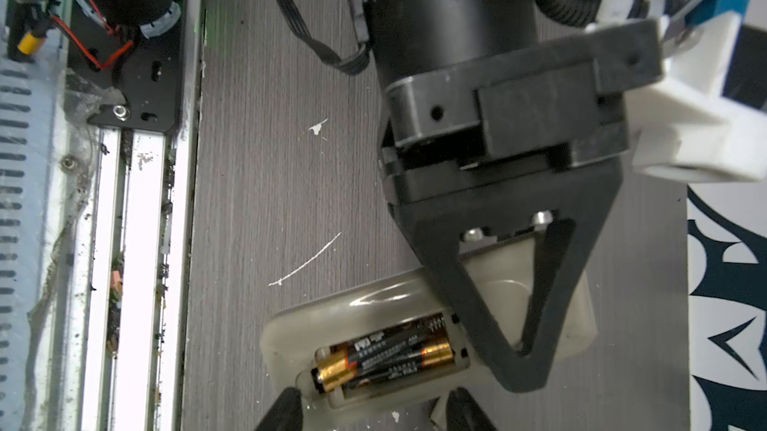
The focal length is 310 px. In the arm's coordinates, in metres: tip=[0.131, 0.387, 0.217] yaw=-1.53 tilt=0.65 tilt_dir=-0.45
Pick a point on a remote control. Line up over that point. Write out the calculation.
Remote control: at (386, 295)
Going straight down, the gripper lands at: (354, 377)
Error right in the picture ≈ 0.013 m
Error up in the picture ≈ 0.027 m
Picture right, in the arm's axes = (cos(yaw), sin(yaw)) = (cos(-1.53), sin(-1.53)) = (0.041, -0.999)
Picture up, in the arm's axes = (-sin(yaw), cos(yaw)) = (0.999, 0.041)
Move = error right * picture right + error up * picture up = 0.013 * (0.041, -0.999) + 0.027 * (0.999, 0.041) = (0.028, -0.012) m
Target = tip + move = (0.131, 0.387) + (0.028, -0.012) = (0.159, 0.375) m
Distance to move = sqrt(0.028^2 + (-0.012)^2) = 0.030 m
Lined up already (within 0.02 m)? 0.030 >= 0.02, so no
